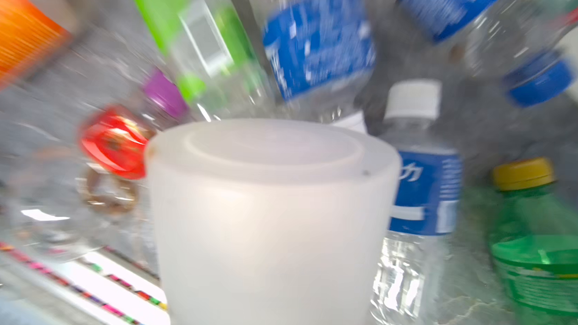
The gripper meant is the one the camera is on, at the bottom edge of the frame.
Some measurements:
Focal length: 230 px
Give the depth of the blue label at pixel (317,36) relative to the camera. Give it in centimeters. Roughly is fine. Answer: 13 centimeters
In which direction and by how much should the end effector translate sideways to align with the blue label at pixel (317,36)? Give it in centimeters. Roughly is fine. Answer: right 3 centimeters
